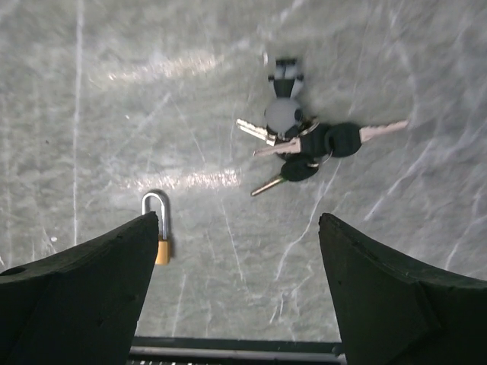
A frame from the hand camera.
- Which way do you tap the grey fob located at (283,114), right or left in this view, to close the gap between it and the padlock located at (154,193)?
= left
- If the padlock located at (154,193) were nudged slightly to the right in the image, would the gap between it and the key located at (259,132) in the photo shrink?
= yes
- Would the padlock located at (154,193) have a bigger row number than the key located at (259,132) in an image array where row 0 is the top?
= yes
